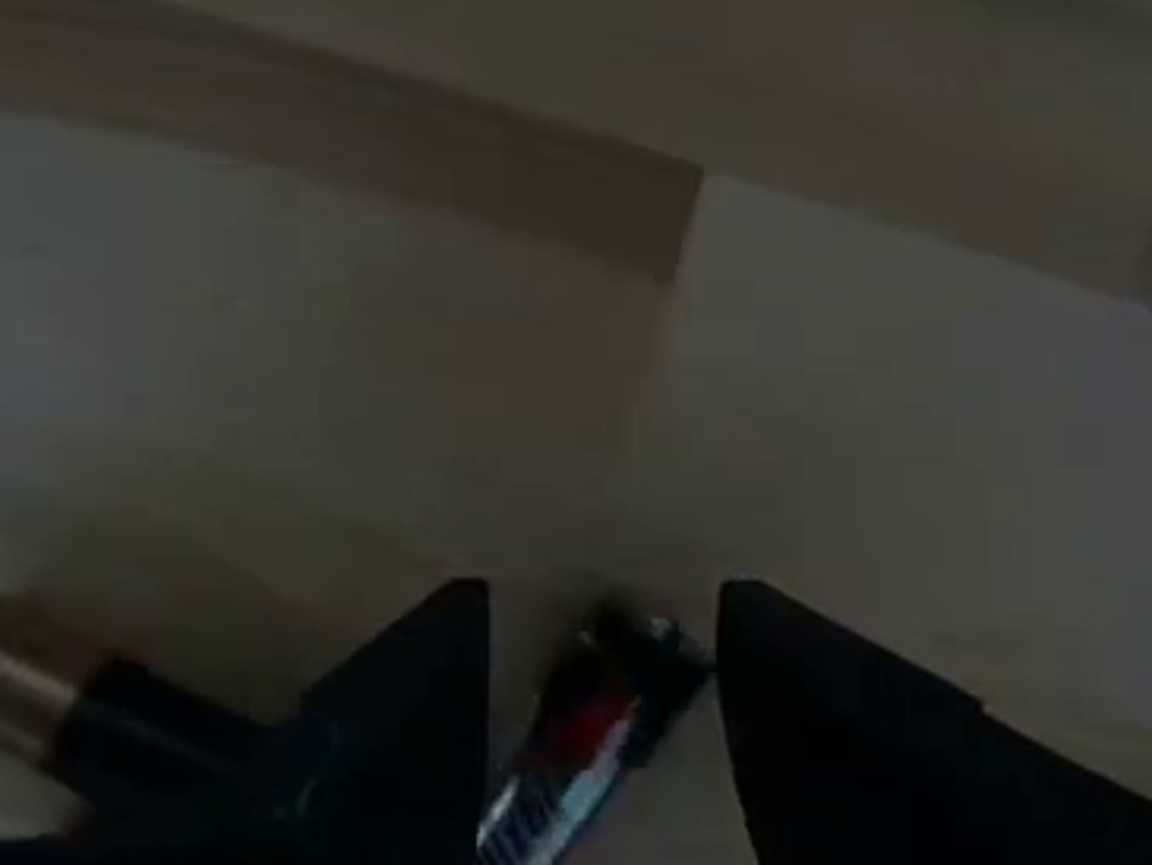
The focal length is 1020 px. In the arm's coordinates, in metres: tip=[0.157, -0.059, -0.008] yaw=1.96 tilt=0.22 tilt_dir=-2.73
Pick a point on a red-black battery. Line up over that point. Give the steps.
Red-black battery: at (560, 762)
Spot straight below the gripper: (605, 594)
Offset right in the picture: about -0.004 m
Offset up in the picture: about -0.019 m
Picture right, in the arm's axes = (cos(yaw), sin(yaw)) = (cos(1.96), sin(1.96)) = (-0.379, 0.925)
Picture up, in the arm's axes = (-sin(yaw), cos(yaw)) = (-0.925, -0.379)
Move = offset right * picture right + offset up * picture up = -0.004 * (-0.379, 0.925) + (-0.019) * (-0.925, -0.379) = (0.019, 0.004) m
Target = tip + move = (0.157, -0.059) + (0.019, 0.004) = (0.176, -0.055) m
Distance to move = sqrt(0.019^2 + 0.004^2) = 0.019 m
Lined up before the move (within 0.02 m)? 0.019 < 0.02, so yes
